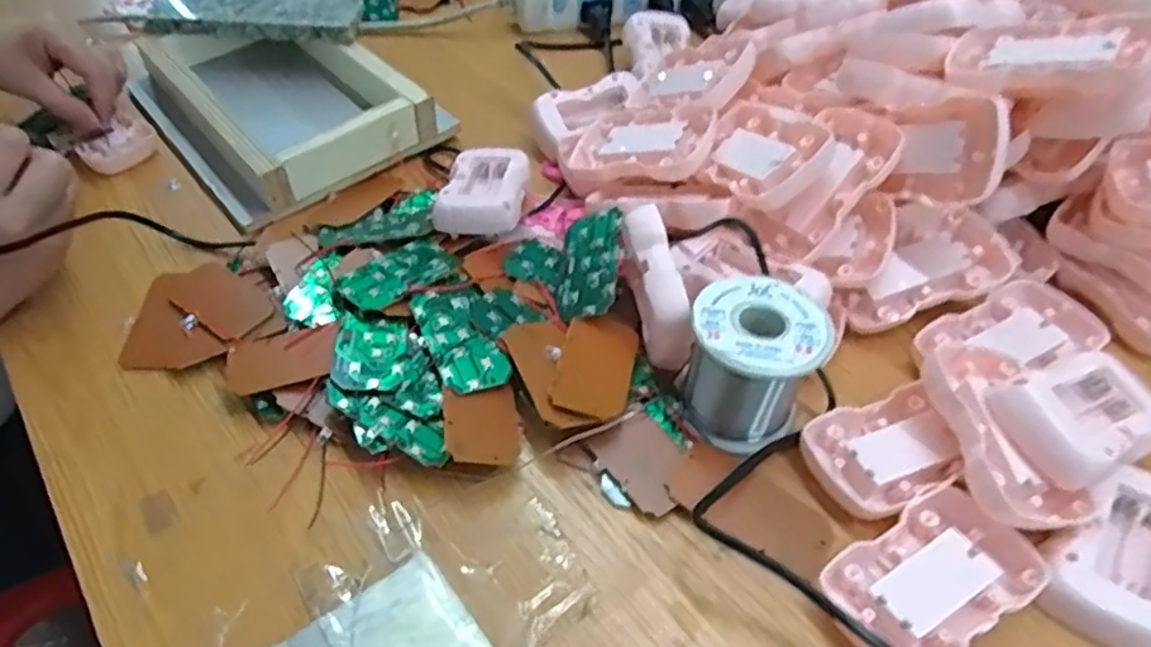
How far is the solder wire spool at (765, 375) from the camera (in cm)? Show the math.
Endpoints: (756, 275), (754, 451)
True span: about 8.6 cm
Apparent span = sqrt((756 - 754)^2 + (451 - 275)^2) = 176 px
Focal length: about 730 px
Depth = focal length * true span / apparent span = 730 * 8.6 / 176 = 35.7 cm
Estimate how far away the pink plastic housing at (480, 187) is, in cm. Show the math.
Endpoints: (436, 196), (525, 195)
True span: about 5.7 cm
Apparent span = sqrt((525 - 436)^2 + (196 - 195)^2) = 89 px
Depth = focal length * true span / apparent span = 730 * 5.7 / 89 = 46.8 cm
